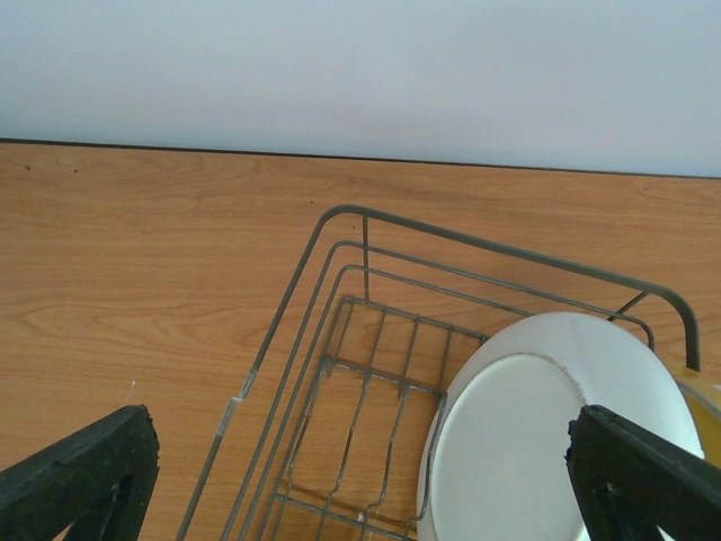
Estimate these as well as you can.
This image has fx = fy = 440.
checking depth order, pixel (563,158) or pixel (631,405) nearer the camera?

Pixel (631,405) is nearer.

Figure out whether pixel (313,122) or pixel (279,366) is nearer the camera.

It's pixel (279,366).

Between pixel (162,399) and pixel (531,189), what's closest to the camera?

That's pixel (162,399).

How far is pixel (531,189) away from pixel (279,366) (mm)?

That's roughly 314 millimetres.

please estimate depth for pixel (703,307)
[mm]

It's roughly 406 millimetres from the lens.

